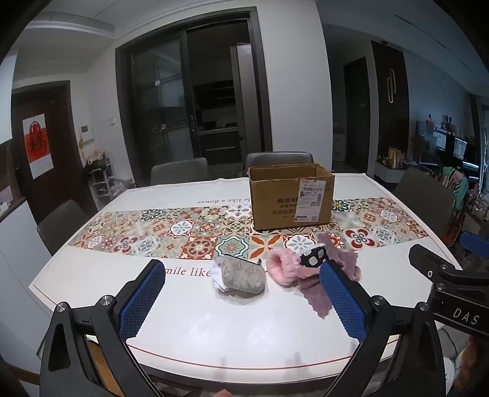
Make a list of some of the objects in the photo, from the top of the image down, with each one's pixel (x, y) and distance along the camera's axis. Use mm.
1. gray chair: [257, 159]; 958 mm
2. gray chair: [196, 169]; 997 mm
3. brown cardboard box: [282, 196]; 479 mm
4. black patterned fabric: [314, 257]; 338 mm
5. gray patterned pouch: [242, 274]; 352 mm
6. mauve cloth: [310, 287]; 327 mm

